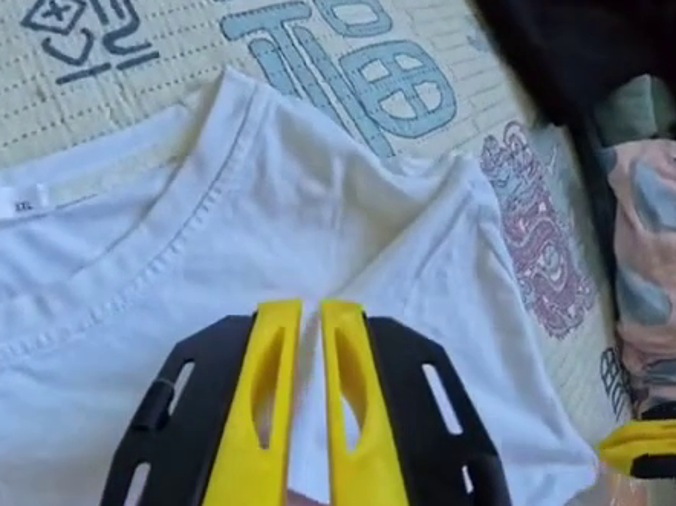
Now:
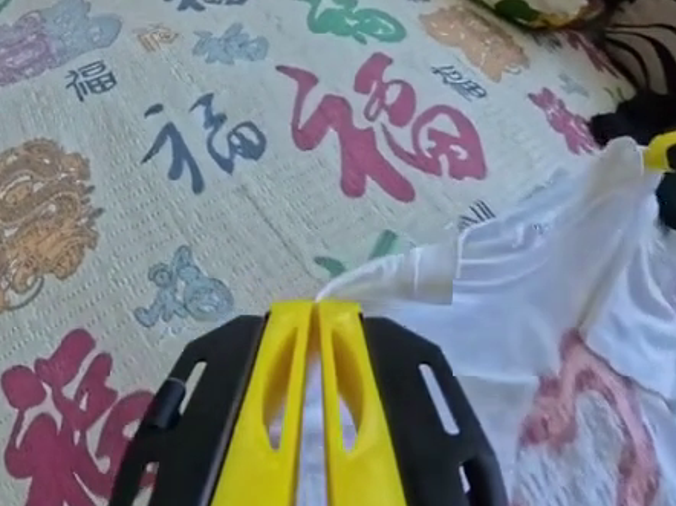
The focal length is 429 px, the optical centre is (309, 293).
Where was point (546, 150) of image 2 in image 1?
out of view
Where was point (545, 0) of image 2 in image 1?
out of view
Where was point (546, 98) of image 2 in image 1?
out of view
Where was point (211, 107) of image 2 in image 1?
out of view
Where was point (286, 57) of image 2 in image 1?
out of view
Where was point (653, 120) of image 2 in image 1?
out of view
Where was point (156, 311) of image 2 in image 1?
out of view
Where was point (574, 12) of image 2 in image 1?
out of view
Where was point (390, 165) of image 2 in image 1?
out of view
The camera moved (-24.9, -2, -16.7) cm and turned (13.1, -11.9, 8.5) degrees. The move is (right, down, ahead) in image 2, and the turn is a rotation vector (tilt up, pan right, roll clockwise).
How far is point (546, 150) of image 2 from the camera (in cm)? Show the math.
In image 1: out of view, so can't triangulate
Estimated depth: about 46.0 cm
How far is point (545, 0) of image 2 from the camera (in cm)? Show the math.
In image 1: out of view, so can't triangulate
Estimated depth: about 53.1 cm
